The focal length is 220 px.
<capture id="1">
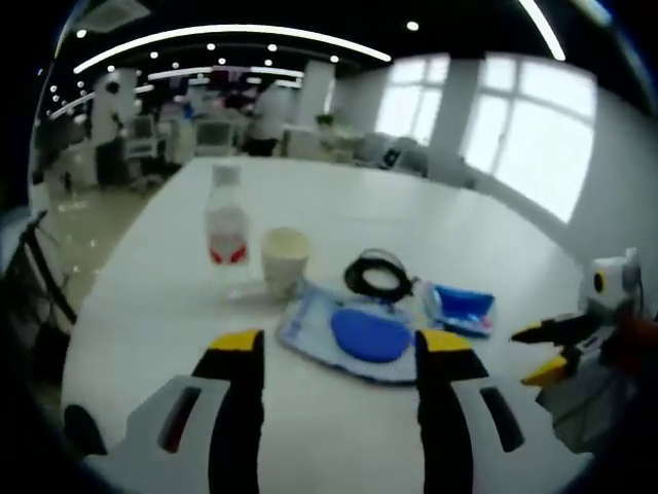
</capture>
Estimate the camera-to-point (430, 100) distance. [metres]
It's about 2.769 m away.
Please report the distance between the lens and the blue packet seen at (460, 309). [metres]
0.305 m from the camera.
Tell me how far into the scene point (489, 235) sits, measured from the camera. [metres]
Depth: 0.730 m.
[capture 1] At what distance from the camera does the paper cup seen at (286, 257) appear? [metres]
Depth: 0.253 m.
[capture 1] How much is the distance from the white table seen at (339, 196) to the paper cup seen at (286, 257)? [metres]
About 0.467 m.
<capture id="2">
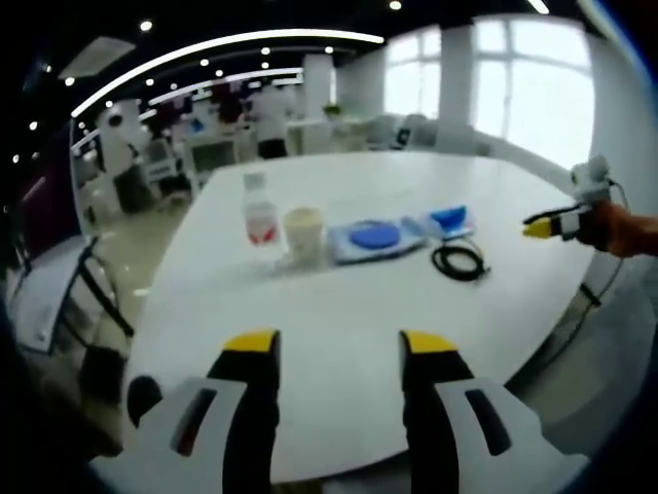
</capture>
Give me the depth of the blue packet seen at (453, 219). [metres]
Approximately 0.480 m.
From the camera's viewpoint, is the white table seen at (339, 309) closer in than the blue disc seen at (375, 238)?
Yes.
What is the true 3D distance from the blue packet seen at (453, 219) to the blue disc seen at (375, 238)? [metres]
Straight line: 0.214 m.
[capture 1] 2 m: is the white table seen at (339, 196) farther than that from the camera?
No.
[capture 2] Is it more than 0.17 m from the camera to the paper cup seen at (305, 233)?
Yes.
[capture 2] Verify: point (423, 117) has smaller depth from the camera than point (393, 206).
No.
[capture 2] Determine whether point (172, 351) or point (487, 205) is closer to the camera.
point (172, 351)
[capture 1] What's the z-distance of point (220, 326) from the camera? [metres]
Close to 0.223 m.
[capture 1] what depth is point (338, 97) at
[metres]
Looks like 5.183 m.
